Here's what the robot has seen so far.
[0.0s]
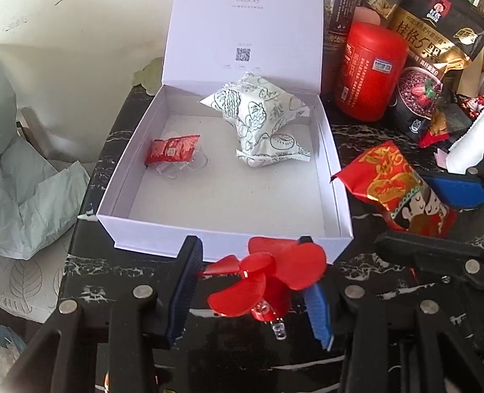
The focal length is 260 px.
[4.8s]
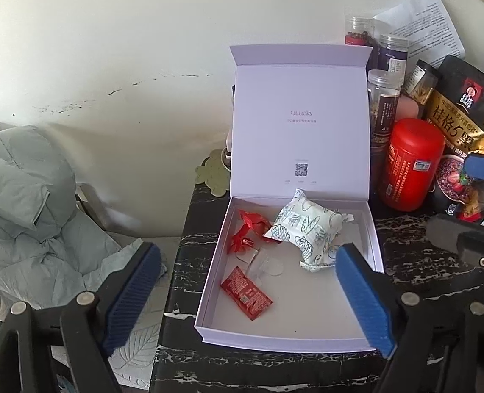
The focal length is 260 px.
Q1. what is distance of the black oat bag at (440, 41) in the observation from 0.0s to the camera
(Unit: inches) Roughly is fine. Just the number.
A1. 10

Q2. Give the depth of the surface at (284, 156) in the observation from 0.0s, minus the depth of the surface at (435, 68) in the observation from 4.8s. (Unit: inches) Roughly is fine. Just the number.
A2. -4

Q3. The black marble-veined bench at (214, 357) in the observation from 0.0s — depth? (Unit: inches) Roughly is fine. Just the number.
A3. 8

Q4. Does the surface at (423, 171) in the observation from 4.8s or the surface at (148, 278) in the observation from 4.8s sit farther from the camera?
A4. surface at (423, 171) in the observation from 4.8s

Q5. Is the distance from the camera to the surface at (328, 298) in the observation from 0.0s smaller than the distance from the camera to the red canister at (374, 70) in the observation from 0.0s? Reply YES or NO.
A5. YES

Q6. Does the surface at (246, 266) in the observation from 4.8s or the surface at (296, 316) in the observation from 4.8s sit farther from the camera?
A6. surface at (246, 266) in the observation from 4.8s

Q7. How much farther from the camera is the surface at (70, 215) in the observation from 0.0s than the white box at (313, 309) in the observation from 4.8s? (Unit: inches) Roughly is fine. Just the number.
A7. 9

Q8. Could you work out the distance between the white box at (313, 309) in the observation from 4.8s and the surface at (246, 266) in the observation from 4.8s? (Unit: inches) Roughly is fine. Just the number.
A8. 5

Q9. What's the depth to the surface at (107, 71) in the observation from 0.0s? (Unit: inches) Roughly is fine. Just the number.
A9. 20

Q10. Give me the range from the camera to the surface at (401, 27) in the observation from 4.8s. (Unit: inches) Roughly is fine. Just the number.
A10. 15

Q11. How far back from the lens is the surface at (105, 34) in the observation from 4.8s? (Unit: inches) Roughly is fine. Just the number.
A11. 17

